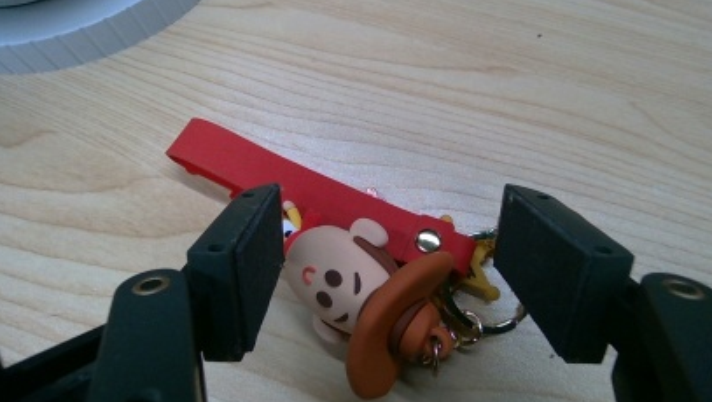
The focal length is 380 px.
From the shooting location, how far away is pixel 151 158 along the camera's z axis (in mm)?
144

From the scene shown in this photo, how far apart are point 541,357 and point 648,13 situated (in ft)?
0.508

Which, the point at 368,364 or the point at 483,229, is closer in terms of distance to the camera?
the point at 368,364

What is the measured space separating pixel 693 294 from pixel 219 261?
0.257ft

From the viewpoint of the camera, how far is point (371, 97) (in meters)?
0.150

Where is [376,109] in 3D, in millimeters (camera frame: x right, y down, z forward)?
(8, -36, 148)

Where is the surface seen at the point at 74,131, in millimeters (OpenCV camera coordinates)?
(-112, -28, 151)

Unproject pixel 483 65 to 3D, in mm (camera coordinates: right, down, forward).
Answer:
(52, -55, 154)

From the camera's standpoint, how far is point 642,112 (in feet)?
0.461

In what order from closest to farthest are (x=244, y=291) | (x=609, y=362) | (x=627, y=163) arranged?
(x=244, y=291)
(x=609, y=362)
(x=627, y=163)

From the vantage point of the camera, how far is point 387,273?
96 mm

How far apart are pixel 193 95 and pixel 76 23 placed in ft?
0.186

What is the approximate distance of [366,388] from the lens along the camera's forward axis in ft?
0.291

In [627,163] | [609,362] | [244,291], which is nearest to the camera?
[244,291]

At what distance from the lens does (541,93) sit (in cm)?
14.7

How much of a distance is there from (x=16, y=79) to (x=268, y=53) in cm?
11.1

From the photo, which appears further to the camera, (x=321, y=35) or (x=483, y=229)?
(x=321, y=35)

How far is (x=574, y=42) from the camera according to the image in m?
0.157

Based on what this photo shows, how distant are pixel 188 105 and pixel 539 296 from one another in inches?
5.61

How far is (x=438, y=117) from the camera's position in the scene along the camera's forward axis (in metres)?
0.144

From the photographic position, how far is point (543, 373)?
4.19 inches

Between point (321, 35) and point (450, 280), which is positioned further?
point (321, 35)

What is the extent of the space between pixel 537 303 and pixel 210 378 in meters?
0.092
